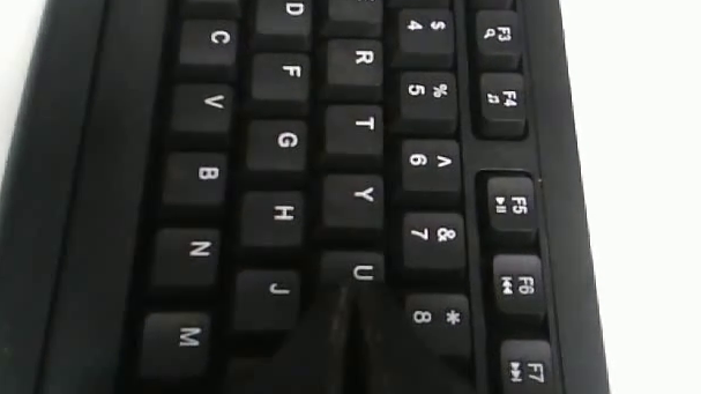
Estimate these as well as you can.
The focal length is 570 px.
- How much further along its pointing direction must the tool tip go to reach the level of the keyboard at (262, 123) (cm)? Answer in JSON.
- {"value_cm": 3.8}
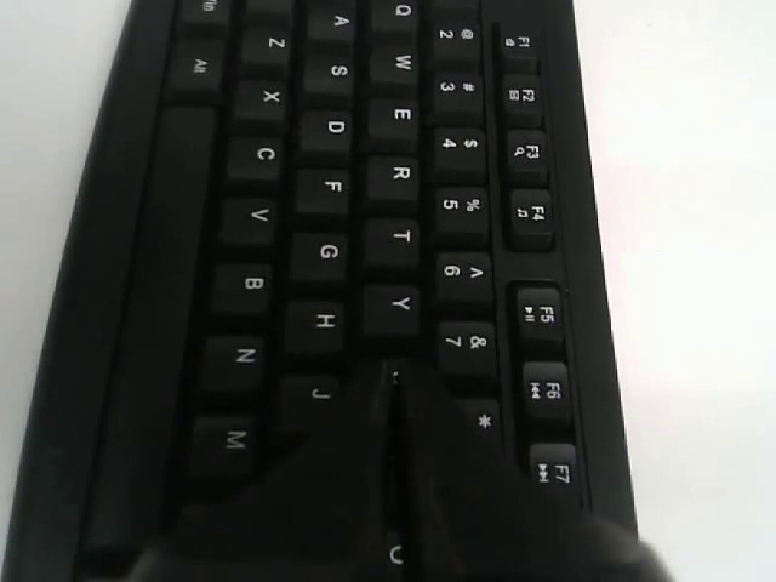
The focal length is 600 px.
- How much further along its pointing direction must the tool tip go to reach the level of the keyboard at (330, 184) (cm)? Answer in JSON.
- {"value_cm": 6.0}
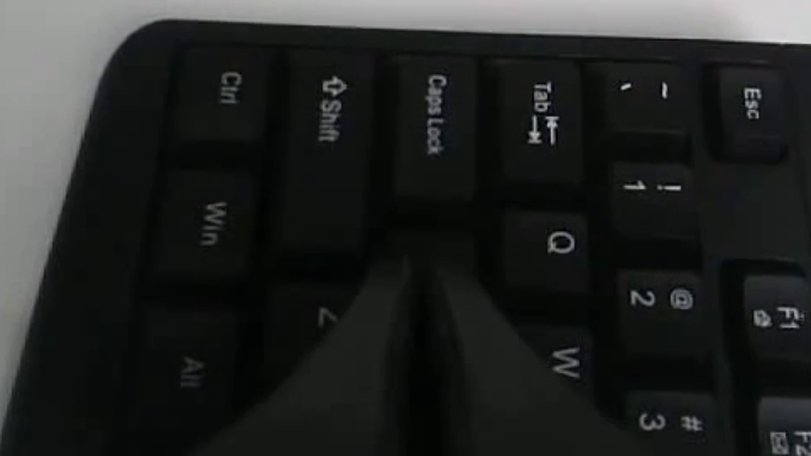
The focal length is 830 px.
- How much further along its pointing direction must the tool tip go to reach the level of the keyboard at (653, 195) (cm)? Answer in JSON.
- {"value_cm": 3.0}
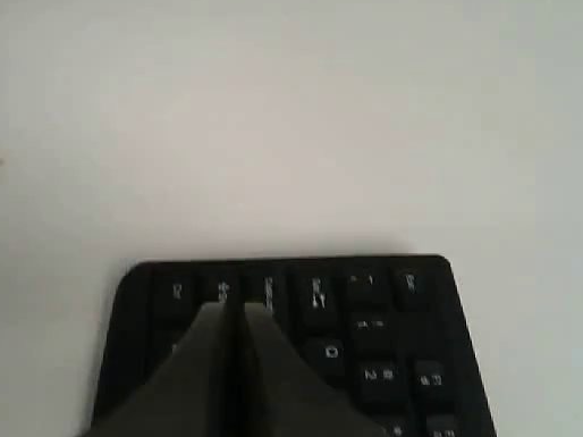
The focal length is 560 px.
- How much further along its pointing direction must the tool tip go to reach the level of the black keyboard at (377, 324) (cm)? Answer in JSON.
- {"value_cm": 8.7}
